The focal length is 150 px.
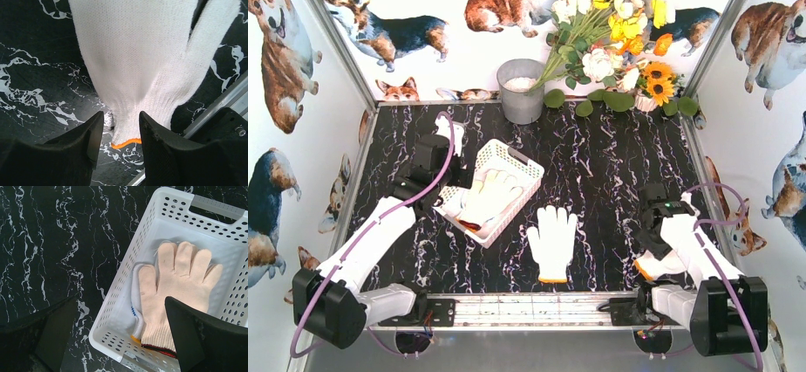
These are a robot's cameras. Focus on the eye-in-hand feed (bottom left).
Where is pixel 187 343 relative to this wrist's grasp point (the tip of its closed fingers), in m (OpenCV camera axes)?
(0.044, 0.023, -0.051)

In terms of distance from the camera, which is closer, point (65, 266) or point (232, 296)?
point (232, 296)

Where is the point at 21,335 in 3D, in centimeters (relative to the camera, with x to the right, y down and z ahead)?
(-4.6, 2.6, 6.9)

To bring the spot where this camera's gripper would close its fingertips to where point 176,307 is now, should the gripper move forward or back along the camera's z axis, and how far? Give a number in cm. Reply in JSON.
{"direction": "back", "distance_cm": 3.1}

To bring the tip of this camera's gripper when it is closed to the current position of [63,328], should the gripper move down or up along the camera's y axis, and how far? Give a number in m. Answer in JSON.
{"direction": "down", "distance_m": 0.019}

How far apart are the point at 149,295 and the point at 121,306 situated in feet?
0.226

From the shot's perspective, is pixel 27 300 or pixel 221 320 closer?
pixel 221 320

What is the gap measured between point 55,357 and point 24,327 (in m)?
0.042

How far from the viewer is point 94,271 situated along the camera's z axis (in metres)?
0.348

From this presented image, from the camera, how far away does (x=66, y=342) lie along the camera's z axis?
0.123 meters

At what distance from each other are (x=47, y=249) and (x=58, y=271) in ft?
0.219

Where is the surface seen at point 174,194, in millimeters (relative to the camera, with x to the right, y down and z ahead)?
(91, -146, 255)

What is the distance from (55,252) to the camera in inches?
14.50

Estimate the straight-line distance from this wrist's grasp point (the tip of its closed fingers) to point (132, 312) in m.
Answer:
0.178

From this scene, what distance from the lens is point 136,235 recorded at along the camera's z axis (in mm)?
258

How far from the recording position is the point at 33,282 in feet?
1.210

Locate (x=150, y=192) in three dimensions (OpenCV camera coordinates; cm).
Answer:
(6.7, -20.3, 34.9)

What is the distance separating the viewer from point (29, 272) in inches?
14.71

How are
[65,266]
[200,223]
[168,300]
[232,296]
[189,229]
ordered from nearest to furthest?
[168,300]
[232,296]
[200,223]
[189,229]
[65,266]

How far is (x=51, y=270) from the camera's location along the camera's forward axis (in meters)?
0.365

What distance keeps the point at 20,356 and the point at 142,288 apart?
0.248 metres

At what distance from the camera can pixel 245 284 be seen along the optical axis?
25.3 cm

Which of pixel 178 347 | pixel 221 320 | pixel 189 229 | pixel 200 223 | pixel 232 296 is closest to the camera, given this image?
pixel 221 320

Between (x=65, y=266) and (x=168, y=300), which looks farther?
(x=65, y=266)

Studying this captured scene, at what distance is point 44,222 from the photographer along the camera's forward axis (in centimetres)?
38.3

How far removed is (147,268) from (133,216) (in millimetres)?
132

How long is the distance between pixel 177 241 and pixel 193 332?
27.1 cm
